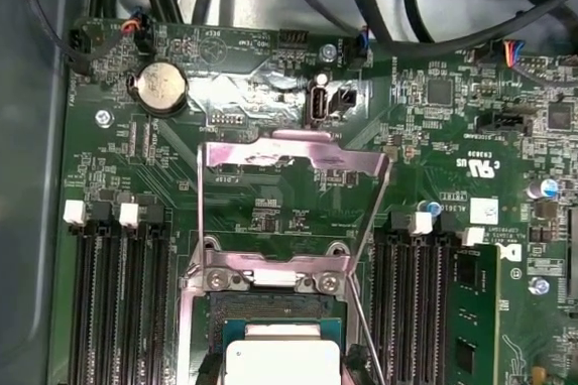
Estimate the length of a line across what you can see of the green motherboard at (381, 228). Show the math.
True size ≈ 22.6 cm
Edges: (60, 228), (572, 228)
Size in pixels = 572 − 60 = 512 px
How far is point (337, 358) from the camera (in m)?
0.148
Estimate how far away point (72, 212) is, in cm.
14.9
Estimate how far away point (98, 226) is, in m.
0.153
